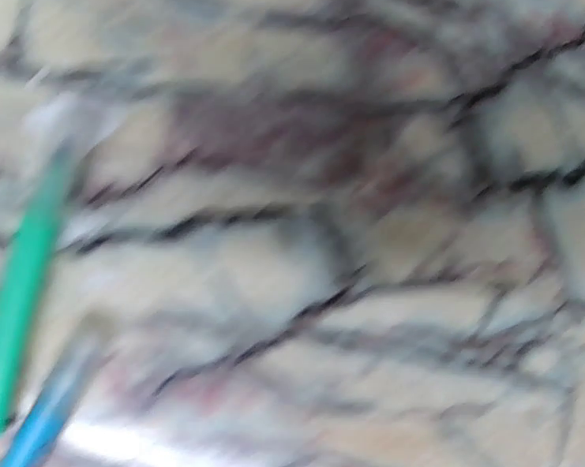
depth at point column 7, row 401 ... 172 mm
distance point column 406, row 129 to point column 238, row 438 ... 131 mm
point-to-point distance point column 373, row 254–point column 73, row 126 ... 119 mm
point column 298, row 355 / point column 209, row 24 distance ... 125 mm
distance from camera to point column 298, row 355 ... 191 mm
